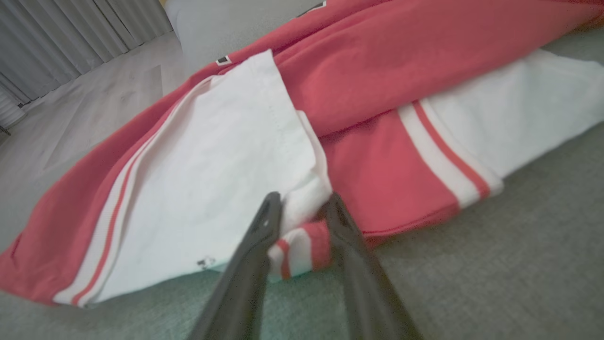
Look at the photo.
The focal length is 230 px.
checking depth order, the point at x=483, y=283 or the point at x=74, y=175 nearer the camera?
Pretty sure it's the point at x=483, y=283.
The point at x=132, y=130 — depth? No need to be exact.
The point at x=132, y=130 sits about 14 cm away.
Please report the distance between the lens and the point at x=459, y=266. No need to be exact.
Approximately 8 cm.
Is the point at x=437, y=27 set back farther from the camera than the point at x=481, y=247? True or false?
true
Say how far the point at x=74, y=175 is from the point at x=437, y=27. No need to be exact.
They're about 21 cm apart.
